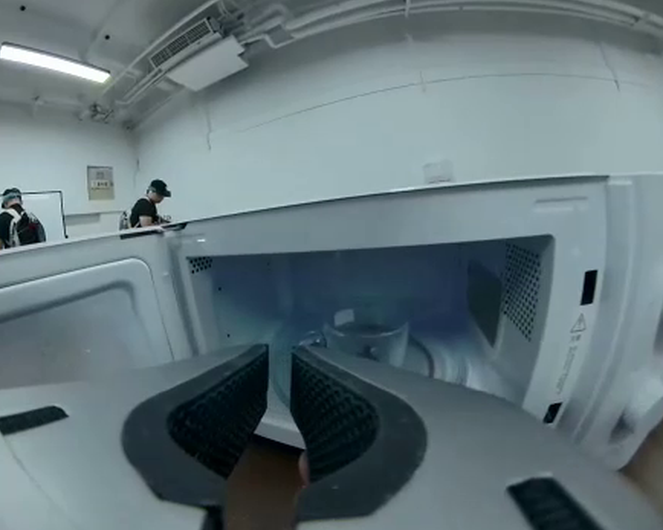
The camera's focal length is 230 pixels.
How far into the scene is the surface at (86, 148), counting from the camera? 1.94 meters
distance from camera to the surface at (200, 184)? 2.57 meters
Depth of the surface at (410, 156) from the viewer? 1.99 meters
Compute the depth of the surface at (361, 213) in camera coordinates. 0.14 meters
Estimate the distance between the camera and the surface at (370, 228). 0.14 meters
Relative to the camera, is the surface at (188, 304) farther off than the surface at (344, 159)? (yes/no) no
